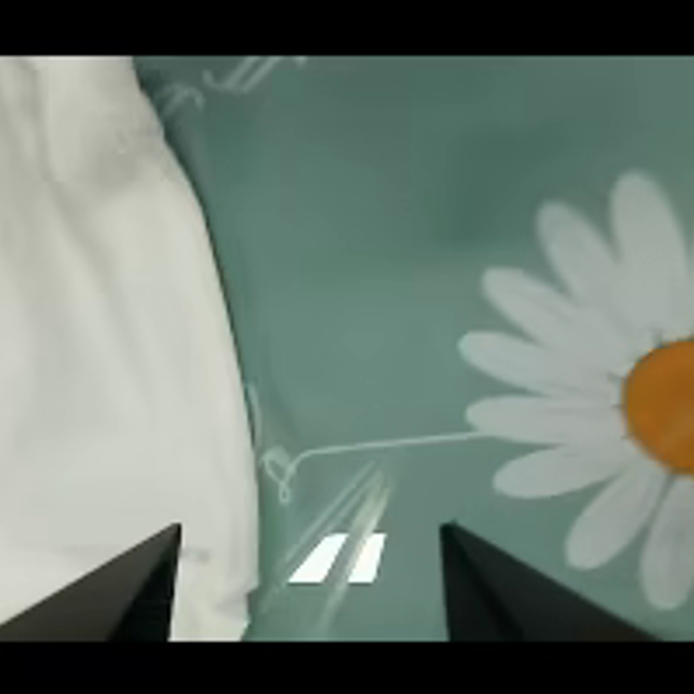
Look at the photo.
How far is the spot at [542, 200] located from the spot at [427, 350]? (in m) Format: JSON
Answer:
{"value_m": 0.054}
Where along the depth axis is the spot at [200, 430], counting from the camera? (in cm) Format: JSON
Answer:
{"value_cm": 26.8}
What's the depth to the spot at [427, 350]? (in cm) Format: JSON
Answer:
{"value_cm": 23.3}
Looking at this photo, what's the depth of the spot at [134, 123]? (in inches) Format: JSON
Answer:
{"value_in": 9.7}
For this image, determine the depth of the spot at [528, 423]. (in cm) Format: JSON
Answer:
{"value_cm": 22.8}
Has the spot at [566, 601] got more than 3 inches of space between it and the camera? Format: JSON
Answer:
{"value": true}
